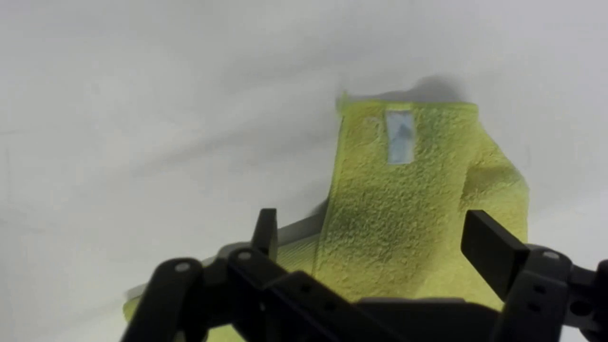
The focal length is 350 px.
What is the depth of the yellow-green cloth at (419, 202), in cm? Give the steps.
Actual size ~ 15.1 cm
Edges: (329, 198), (526, 207)
Size in the image = sqrt((526 - 329)**2 + (207 - 198)**2) = 197 px
Distance = focal length * actual size / size in the image = 350 * 15.1 / 197 = 26.8 cm
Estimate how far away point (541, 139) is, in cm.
27.2
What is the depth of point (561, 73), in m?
0.261
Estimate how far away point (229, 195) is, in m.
0.251
